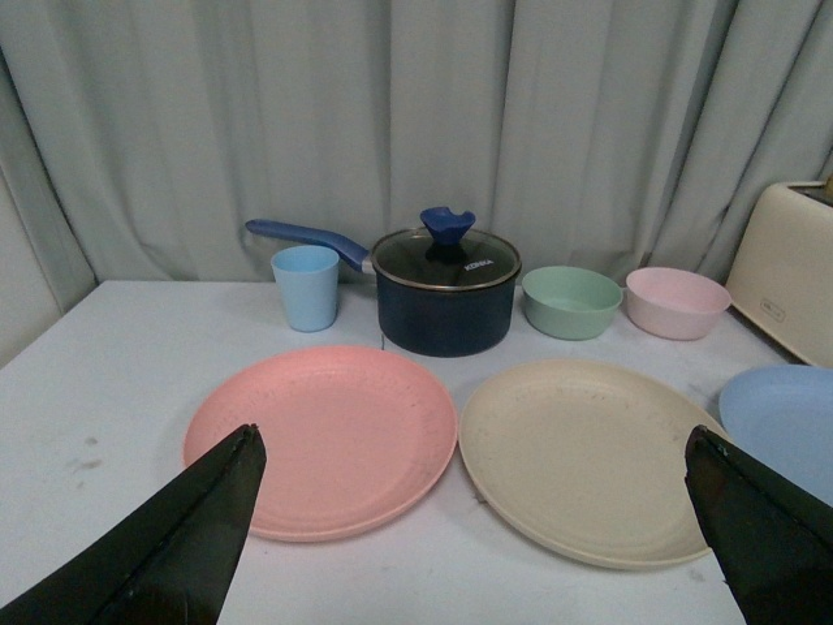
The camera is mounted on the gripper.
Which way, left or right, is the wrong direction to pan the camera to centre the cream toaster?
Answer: Left.
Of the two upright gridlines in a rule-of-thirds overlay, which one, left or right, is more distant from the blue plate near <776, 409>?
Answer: Left.
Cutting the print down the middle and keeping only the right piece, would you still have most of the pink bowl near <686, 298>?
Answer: Yes.
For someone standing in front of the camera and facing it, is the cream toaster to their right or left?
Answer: Left.
